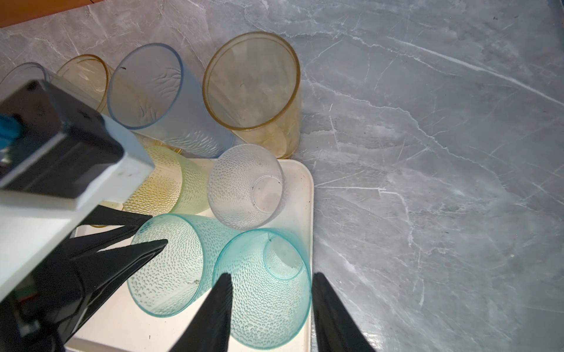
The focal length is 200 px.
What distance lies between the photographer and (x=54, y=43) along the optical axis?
1.485 ft

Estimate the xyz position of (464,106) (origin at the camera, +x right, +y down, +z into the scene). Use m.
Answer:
(0.240, -0.076, 0.251)

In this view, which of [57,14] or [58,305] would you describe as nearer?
[58,305]

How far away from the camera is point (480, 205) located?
0.750 feet

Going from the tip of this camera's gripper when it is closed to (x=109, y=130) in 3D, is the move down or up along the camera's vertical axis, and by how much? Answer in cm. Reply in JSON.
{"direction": "up", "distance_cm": 6.8}

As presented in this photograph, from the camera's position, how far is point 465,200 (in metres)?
0.232

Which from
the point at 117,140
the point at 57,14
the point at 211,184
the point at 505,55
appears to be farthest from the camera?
the point at 57,14

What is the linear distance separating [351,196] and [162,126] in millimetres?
228

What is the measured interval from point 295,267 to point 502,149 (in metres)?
0.280

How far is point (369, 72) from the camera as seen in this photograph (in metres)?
0.286

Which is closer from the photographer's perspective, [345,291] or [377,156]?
[345,291]

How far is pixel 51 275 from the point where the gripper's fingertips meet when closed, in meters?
0.114

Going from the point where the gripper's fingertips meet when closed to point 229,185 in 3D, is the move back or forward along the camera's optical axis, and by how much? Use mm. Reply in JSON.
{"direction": "forward", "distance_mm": 115}

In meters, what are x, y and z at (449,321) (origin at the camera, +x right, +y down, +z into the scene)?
(0.190, 0.154, 0.215)

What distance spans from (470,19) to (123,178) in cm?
42.8

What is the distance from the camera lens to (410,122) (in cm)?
26.1

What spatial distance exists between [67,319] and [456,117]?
15.50 inches

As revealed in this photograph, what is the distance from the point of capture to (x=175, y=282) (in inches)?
8.20

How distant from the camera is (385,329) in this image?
0.740 ft

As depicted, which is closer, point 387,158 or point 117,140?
point 117,140

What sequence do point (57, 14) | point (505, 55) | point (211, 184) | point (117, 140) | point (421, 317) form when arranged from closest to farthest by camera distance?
point (117, 140) → point (211, 184) → point (421, 317) → point (505, 55) → point (57, 14)

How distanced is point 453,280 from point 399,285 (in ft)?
0.184

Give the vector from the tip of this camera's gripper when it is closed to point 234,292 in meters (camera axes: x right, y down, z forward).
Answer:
(-0.034, 0.047, 0.075)

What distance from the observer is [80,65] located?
21.5 cm

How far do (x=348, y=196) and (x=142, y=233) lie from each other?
0.759 feet

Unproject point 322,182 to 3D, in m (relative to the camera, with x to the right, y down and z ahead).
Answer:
(0.065, 0.015, 0.270)

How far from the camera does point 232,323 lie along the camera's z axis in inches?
6.11
